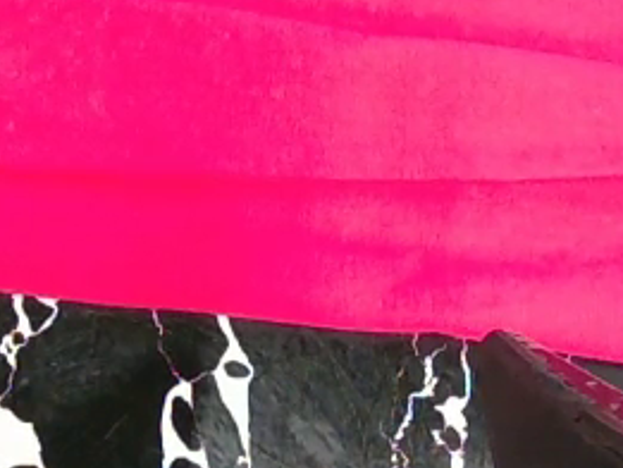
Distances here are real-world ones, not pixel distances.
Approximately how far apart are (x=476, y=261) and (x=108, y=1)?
0.424 ft

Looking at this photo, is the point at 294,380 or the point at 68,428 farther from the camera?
the point at 294,380

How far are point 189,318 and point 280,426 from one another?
0.123 ft

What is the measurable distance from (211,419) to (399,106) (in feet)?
0.354

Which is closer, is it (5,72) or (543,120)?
(5,72)

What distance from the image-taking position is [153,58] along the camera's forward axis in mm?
252

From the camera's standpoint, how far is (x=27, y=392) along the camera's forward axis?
0.224 m

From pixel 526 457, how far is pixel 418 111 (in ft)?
0.540

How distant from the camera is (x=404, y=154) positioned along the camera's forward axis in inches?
10.92

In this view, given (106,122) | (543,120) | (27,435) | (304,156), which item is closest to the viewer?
(27,435)

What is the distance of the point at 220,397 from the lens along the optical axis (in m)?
0.243

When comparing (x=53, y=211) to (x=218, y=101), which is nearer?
(x=53, y=211)

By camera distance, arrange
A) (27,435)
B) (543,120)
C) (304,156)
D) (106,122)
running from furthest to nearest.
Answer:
(543,120) → (304,156) → (106,122) → (27,435)

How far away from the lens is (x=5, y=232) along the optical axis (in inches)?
8.88

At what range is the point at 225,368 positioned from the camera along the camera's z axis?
0.245m

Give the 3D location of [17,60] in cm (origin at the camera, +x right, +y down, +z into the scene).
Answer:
(-7.6, -4.5, 23.6)

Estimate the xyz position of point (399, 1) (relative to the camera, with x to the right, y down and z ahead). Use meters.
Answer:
(0.027, -0.071, 0.289)

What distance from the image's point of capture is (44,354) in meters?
0.227

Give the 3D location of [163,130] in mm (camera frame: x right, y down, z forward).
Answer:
(-40, -28, 249)

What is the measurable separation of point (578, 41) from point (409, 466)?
152 millimetres

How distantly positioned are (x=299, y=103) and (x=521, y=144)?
0.244 feet

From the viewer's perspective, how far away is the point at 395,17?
287 mm

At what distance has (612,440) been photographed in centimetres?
10.2
